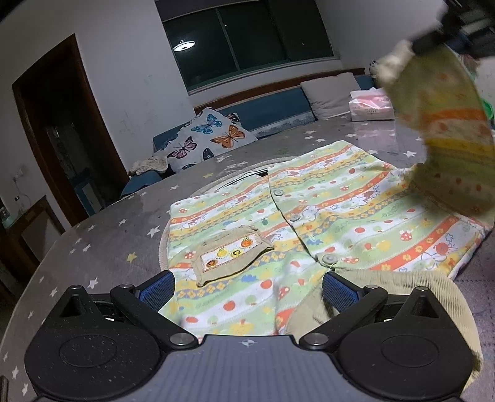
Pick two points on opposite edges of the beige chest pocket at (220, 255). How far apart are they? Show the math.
Real span ~ 8.3 cm
Edges: (192, 267), (265, 238)
Apparent span = sqrt((265 - 192)**2 + (267 - 238)**2) = 79 px
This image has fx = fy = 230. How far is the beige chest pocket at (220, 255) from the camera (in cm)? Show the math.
Distance = focal length * real span / apparent span = 230 * 8.3 / 79 = 24.2 cm
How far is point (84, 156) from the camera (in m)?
2.92
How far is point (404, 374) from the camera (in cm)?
3.7
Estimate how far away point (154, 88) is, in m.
1.60
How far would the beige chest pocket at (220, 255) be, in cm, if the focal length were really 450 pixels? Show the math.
Distance = focal length * real span / apparent span = 450 * 8.3 / 79 = 47.3 cm
